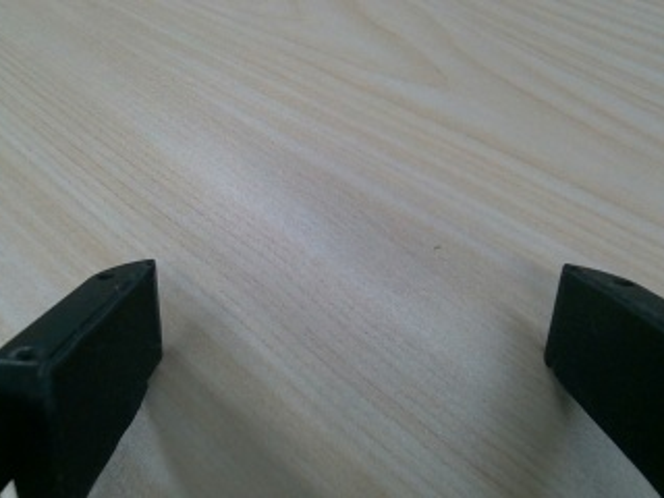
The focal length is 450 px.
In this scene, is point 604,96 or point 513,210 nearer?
point 513,210

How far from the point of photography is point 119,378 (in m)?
0.065

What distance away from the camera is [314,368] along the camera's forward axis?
0.101m

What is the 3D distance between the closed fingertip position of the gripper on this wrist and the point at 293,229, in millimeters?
18

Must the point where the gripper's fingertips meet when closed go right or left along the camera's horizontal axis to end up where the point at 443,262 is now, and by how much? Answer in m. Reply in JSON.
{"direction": "right", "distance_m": 0.025}

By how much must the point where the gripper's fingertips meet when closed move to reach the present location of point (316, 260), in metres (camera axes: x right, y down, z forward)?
(-0.007, -0.004, 0.001)

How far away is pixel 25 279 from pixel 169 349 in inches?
1.63

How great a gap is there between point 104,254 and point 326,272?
5.6 cm

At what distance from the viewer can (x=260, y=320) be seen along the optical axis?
0.106m

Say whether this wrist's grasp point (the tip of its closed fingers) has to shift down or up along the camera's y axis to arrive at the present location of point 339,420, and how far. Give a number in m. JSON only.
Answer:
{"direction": "down", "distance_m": 0.030}

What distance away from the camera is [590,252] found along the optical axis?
0.119 meters

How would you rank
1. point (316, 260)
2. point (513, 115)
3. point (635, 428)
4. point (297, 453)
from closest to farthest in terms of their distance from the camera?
point (635, 428) → point (297, 453) → point (316, 260) → point (513, 115)

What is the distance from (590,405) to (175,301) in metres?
0.088

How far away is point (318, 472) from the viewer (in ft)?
0.300

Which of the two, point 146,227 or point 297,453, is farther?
point 146,227

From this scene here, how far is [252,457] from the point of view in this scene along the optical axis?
0.092 m

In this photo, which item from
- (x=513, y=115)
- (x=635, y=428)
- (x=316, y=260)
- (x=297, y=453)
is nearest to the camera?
(x=635, y=428)

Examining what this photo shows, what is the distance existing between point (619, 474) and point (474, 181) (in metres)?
0.075

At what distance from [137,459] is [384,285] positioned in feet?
0.218

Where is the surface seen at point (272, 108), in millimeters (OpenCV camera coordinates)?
(-18, -42, 135)

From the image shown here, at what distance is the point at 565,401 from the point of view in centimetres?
10.1

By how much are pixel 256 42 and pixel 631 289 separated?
128mm

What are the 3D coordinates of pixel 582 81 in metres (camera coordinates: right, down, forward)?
(0.079, -0.053, 0.147)

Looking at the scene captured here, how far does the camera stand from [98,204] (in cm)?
11.7

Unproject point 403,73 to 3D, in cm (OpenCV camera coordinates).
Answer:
(2.3, -5.6, 14.5)

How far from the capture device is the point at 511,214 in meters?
0.123
